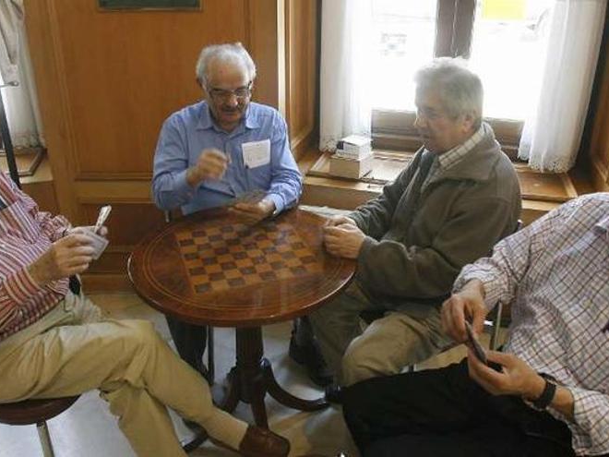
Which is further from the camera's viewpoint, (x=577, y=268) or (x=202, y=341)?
(x=202, y=341)

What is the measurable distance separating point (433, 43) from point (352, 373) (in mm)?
1821

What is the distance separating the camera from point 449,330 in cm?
147

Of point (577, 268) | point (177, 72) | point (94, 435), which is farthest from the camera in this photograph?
point (177, 72)

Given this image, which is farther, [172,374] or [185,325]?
[185,325]

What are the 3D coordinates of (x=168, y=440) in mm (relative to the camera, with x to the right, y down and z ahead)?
(-391, 610, 1655)

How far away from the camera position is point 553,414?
1336mm

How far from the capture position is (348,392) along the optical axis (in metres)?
1.60

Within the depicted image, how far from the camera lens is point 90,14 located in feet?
8.01

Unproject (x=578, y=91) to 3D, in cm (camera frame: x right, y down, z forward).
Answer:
(125, -62, 259)

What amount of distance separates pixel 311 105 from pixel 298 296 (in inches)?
70.3

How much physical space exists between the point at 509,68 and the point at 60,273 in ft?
7.40

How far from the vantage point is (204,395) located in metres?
1.71

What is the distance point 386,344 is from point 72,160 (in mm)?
1781

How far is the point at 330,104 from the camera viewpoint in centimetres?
296

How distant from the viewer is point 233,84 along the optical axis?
6.43 ft

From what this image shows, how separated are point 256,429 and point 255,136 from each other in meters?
1.05

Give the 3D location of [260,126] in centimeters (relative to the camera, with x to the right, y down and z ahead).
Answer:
(-17, -39, 217)

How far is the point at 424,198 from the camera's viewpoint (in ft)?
6.11

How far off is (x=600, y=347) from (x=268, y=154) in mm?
1324

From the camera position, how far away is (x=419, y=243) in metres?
1.84

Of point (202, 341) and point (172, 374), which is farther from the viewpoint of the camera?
point (202, 341)

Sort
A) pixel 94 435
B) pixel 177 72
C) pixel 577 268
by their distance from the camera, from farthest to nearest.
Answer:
pixel 177 72 → pixel 94 435 → pixel 577 268
